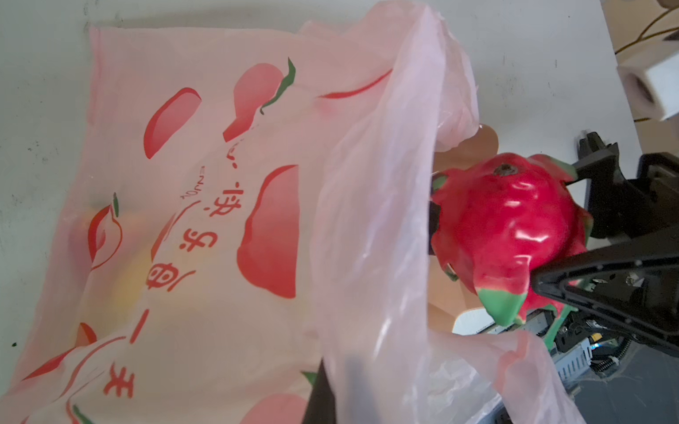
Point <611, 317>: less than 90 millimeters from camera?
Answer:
no
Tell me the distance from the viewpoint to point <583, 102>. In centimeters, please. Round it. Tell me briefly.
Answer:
Seen from the camera, point <583, 102> lies at a depth of 51 centimeters.
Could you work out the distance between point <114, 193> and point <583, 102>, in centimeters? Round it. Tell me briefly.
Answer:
The real-world distance between point <114, 193> and point <583, 102> is approximately 69 centimeters.
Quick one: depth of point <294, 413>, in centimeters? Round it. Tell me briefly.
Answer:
The estimated depth of point <294, 413> from the camera is 10 centimeters.
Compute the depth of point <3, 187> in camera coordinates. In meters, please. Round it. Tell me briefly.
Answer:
The camera is separated from point <3, 187> by 0.26 meters.
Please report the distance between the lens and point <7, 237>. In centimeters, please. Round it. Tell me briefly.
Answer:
From where the picture was taken, point <7, 237> is about 26 centimeters away.
